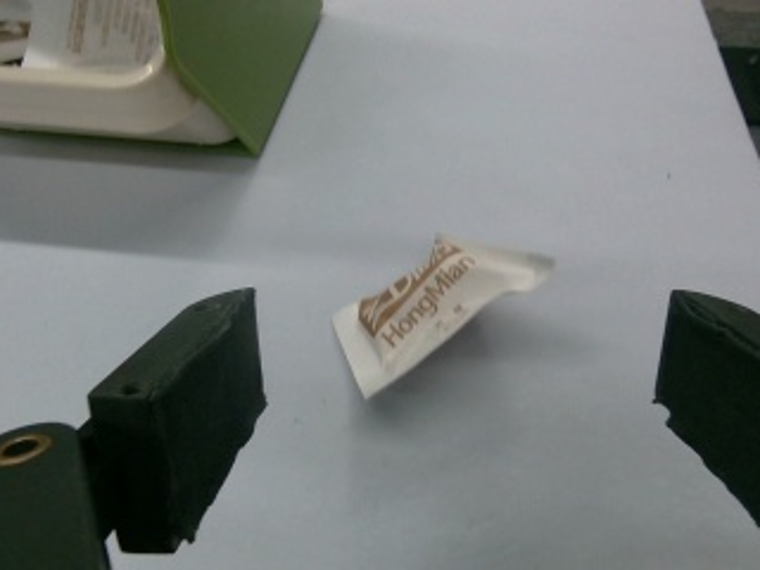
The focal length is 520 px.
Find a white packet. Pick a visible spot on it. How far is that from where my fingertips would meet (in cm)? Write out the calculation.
Where the fingertips would meet: pixel (457, 324), depth ≈ 11.2 cm
White packet: pixel (390, 326), depth ≈ 16.4 cm
Ahead = object depth - fingertip depth = 16.4 - 11.2 = 5.2 cm
Right of the fingertips ≈ -1.7 cm
Down from the fingertips ≈ 0.4 cm
Distance = √(ahead² + right² + down²) = √(5.2² + (-1.7)² + 0.4²) = 5.5 cm
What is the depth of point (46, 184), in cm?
22.1
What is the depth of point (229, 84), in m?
0.190
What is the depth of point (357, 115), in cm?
23.9
